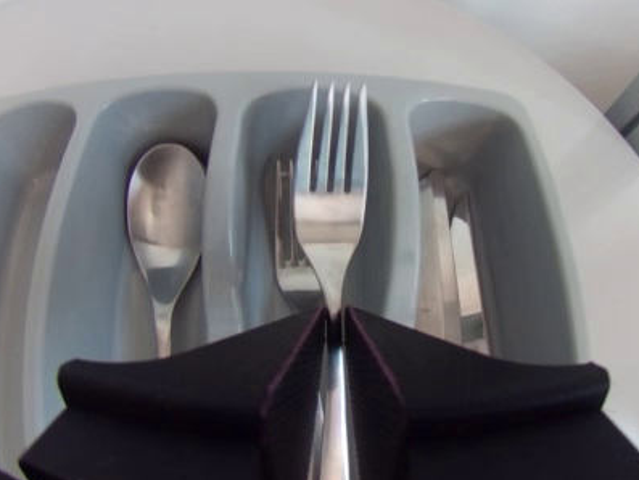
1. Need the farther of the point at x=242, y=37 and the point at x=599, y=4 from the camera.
the point at x=599, y=4
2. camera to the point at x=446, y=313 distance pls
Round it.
~6 inches
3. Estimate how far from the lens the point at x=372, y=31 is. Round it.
~10 inches
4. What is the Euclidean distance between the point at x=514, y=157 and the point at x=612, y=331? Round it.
~5 inches
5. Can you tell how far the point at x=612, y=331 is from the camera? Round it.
~6 inches
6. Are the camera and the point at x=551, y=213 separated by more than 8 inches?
no
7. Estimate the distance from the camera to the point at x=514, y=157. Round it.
~6 inches
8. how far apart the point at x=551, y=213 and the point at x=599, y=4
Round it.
~18 inches
